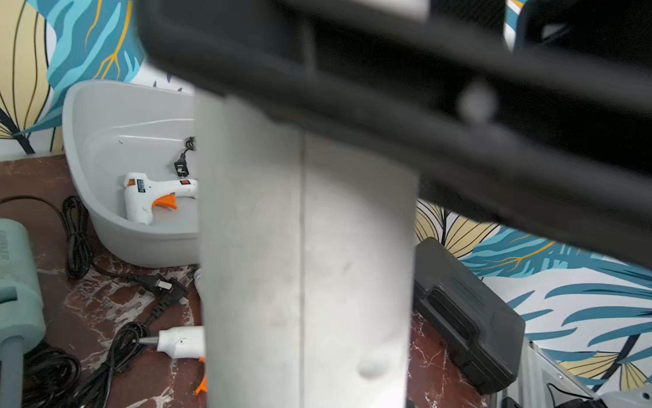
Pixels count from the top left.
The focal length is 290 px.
**Need depth of the orange trigger at pixel x=167, y=202 from the camera. Measure in centimetres.**
About 42.4 centimeters.

**How far does the black case at pixel x=465, y=311 lie from the point of view of this shot (centimetres)?**
About 51.3 centimeters.

**How far from the camera would you say point x=153, y=273 is (centimetres)?**
About 34.6 centimeters.

**Looking at this photo, is point x=55, y=172 farther from the camera than point x=68, y=208? Return a boolean.**
True

